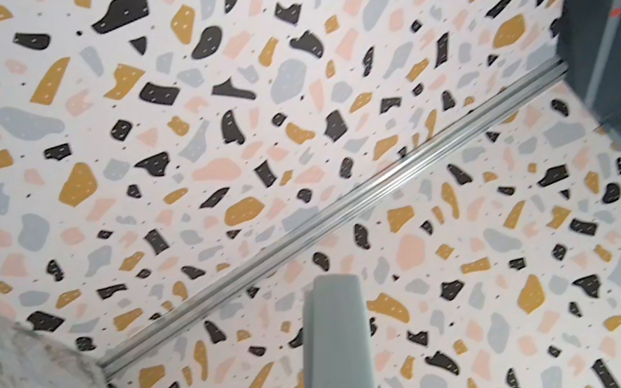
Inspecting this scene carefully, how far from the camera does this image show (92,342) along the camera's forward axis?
34.71 inches

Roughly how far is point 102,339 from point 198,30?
522 mm

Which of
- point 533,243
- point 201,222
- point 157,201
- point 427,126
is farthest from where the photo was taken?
point 427,126

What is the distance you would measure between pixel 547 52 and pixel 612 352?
19.68 inches

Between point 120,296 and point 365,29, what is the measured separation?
1.687 ft

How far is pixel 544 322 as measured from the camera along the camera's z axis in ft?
2.712

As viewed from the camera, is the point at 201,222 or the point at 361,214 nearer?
the point at 201,222

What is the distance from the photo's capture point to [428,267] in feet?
2.962

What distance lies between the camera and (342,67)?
2.509ft

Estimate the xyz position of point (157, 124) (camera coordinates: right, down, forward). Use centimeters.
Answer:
(-18.0, -7.2, 67.2)

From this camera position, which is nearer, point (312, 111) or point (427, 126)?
point (312, 111)

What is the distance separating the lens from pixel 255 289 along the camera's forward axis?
948 millimetres

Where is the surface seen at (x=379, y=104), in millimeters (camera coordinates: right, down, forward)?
(109, -122, 852)

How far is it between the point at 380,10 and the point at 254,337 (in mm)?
517

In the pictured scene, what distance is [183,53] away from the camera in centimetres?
63.1

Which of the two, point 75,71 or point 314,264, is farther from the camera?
point 314,264

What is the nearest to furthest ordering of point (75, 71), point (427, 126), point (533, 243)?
1. point (75, 71)
2. point (533, 243)
3. point (427, 126)

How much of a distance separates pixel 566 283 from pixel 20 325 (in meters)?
0.829

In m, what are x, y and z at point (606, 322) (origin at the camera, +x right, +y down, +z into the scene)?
(0.467, 0.191, 0.810)

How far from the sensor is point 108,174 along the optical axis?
2.242ft

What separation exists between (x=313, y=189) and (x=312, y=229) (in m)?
0.079

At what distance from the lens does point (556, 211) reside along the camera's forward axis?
2.965 feet

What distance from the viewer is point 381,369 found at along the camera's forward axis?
841mm
